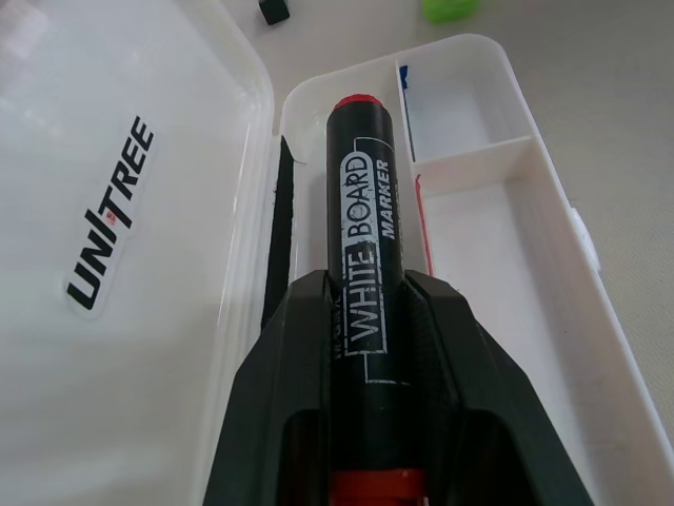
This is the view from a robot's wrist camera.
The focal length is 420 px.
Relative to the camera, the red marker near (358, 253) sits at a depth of 9.0 cm.
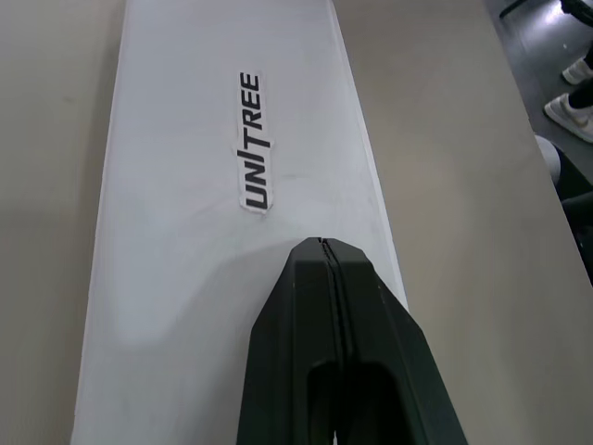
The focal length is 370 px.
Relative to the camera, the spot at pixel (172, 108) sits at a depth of 10.2 cm.
